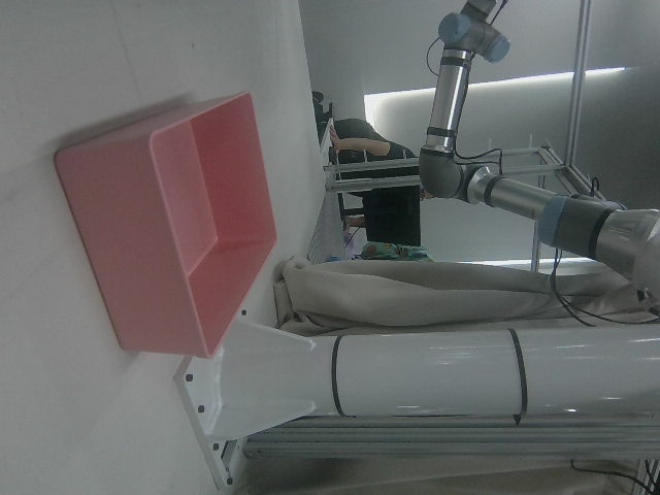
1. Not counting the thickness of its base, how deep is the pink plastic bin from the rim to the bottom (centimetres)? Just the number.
9.9
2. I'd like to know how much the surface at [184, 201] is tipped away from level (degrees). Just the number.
0
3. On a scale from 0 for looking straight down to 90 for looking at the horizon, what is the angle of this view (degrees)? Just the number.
81
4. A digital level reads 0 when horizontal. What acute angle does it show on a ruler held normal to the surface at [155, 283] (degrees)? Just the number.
4
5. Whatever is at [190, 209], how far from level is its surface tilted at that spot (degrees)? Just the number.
1
